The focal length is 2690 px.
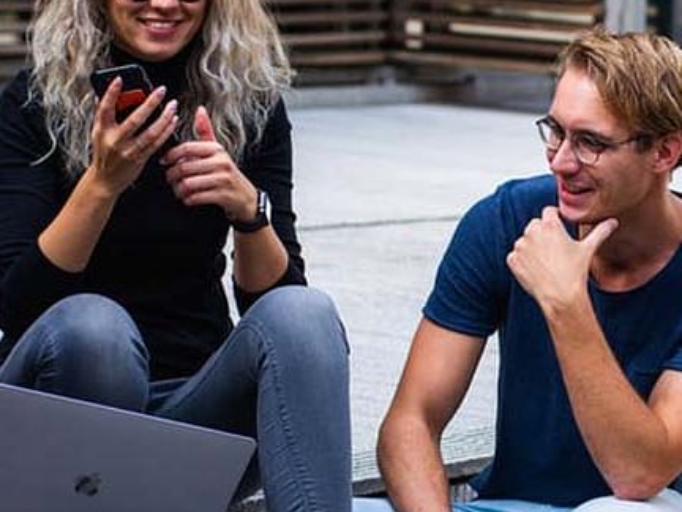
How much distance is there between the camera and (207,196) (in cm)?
376

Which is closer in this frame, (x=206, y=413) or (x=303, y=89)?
(x=206, y=413)

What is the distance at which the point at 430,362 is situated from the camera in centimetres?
389

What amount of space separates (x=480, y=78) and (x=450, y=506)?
7.57m

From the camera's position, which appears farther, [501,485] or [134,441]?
[501,485]

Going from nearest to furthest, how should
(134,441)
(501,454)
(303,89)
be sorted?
(134,441) → (501,454) → (303,89)

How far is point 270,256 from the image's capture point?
12.7 feet

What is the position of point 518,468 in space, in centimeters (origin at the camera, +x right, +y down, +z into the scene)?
(26, 31, 395)

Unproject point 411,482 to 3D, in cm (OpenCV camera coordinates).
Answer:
(10, 32, 380)

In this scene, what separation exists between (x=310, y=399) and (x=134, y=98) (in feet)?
1.53

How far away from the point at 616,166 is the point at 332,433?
0.53 m

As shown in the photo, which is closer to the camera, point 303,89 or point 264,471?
point 264,471

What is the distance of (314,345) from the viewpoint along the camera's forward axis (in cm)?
364

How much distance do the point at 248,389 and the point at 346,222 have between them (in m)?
3.67

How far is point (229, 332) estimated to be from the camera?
402cm

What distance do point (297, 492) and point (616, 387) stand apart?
45 cm

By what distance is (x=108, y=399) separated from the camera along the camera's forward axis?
11.9 ft

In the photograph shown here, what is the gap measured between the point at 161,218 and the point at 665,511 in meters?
0.84

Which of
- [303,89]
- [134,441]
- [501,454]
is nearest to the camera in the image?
[134,441]

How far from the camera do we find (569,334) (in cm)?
363

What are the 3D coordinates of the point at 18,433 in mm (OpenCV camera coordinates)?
(-387, 214, 3273)

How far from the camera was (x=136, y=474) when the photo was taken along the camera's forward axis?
337 cm

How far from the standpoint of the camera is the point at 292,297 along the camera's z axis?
12.1 ft
